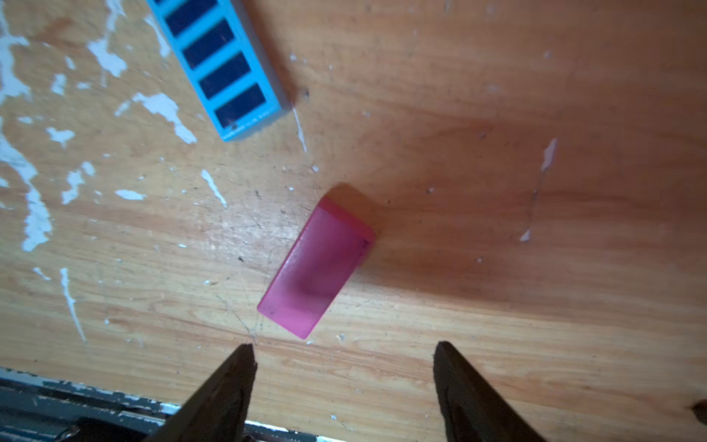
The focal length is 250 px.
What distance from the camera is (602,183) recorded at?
103 millimetres

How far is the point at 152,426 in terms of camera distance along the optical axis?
174mm

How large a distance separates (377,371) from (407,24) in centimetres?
15.8

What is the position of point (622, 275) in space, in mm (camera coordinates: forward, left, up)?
(113, -126, -25)

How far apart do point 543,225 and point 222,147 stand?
0.488ft

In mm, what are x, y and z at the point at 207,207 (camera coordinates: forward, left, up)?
(123, 69, 4)

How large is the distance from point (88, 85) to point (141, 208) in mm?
55

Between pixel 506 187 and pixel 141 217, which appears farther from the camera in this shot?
pixel 141 217

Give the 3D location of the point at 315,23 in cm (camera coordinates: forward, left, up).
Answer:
(9.8, 1.2, 7.1)

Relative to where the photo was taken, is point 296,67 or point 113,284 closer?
point 296,67

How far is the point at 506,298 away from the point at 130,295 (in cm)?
20.5

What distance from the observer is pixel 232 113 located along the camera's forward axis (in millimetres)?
97

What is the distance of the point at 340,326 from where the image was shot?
13.5cm

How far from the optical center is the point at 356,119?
106 millimetres

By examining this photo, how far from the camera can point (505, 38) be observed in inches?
3.66

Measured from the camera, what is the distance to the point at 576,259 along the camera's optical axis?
113 mm

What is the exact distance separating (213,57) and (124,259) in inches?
4.54

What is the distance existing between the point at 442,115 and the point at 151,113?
0.13 metres

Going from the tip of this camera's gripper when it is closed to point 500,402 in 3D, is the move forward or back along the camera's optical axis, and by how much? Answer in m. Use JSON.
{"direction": "back", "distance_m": 0.029}

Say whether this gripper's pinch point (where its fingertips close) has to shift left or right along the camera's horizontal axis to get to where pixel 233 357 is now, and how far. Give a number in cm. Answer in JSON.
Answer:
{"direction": "left", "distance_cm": 3.9}

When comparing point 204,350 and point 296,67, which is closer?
point 296,67

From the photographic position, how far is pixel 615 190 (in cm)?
10.3

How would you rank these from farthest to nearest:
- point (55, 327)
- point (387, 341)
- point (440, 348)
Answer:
1. point (55, 327)
2. point (387, 341)
3. point (440, 348)

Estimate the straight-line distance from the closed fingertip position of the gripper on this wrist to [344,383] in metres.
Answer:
0.07

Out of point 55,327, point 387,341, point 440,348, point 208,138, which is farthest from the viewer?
point 55,327

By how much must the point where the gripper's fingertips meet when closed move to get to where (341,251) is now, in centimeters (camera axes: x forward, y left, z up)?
(1.0, 0.3, 3.7)

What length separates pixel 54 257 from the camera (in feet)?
0.46
